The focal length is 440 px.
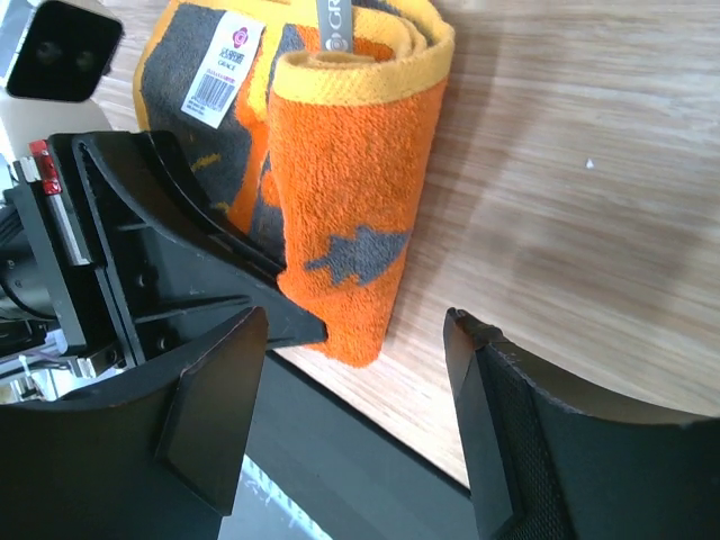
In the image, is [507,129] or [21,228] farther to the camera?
[21,228]

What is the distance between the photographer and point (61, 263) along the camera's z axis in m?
0.17

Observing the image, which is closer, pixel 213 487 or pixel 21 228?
pixel 213 487

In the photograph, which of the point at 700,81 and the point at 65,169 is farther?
the point at 65,169

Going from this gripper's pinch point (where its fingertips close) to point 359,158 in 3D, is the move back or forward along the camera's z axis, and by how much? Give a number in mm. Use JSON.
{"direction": "back", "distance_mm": 20}

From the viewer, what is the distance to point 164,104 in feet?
0.69

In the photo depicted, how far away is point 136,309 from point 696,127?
0.660 feet

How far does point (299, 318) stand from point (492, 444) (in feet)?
0.34

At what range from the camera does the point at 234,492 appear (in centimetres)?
11.8

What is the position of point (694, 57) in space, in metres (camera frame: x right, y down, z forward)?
(0.080, -0.051, 0.105)

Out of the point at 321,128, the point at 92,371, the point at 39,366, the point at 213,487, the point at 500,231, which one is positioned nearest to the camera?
the point at 213,487

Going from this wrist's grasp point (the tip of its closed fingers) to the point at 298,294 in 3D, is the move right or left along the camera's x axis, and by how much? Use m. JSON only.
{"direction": "left", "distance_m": 0.022}

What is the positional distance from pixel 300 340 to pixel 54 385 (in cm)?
69.4

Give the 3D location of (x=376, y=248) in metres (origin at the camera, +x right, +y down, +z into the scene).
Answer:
(0.005, -0.007, 0.152)

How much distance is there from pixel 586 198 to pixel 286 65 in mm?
96

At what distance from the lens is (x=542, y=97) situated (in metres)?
0.13

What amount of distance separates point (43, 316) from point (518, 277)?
20.9 cm

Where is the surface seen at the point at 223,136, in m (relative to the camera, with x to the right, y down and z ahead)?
(-0.065, -0.062, 0.205)

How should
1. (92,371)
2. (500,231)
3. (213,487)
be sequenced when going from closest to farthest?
1. (213,487)
2. (500,231)
3. (92,371)

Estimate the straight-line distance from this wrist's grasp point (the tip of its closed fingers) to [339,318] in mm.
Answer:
27

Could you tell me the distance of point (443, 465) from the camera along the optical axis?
202 mm

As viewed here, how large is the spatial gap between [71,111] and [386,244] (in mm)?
153

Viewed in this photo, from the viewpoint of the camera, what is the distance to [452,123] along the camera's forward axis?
0.15 metres

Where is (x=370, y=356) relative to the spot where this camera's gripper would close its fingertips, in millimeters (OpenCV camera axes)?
(7, 20, 43)

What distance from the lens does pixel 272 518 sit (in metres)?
0.33

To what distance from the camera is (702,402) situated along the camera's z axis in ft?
0.41

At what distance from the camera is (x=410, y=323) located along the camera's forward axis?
192 millimetres
